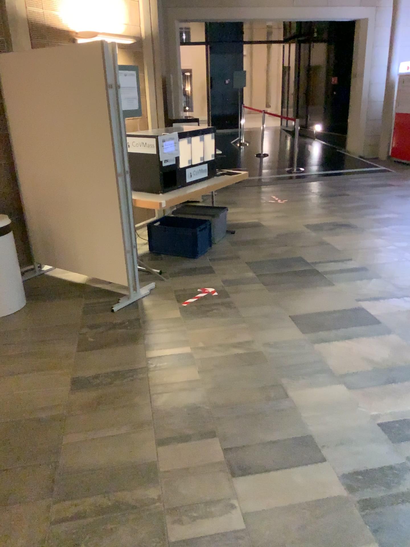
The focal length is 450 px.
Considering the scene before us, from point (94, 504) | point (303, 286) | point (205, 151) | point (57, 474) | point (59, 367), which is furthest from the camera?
point (205, 151)

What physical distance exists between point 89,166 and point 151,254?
150 centimetres

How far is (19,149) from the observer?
391 centimetres

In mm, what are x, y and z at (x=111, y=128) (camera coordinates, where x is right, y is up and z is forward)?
(-666, 996, 3236)

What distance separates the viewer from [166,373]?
9.01 ft

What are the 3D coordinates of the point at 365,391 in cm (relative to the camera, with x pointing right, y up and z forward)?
(89, -68, 251)

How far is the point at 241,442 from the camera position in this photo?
2170mm

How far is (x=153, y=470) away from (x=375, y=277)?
2764mm

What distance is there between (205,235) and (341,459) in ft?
10.2

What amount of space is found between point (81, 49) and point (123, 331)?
2.01m

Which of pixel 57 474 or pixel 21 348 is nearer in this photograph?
pixel 57 474

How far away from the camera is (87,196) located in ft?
11.9

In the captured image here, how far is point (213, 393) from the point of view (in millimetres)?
2549

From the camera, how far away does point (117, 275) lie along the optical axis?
12.1ft

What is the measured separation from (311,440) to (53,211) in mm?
2865

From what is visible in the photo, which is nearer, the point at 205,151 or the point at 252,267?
the point at 252,267

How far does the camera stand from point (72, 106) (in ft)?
11.2

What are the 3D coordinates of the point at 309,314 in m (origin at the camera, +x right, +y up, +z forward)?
(0.80, -0.35, 3.41)

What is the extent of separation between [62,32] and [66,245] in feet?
6.83

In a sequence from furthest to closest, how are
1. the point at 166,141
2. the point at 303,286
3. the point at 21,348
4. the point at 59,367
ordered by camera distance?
1. the point at 166,141
2. the point at 303,286
3. the point at 21,348
4. the point at 59,367

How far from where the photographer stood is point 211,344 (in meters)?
3.06

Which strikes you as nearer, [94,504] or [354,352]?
[94,504]

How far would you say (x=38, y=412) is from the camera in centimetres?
244
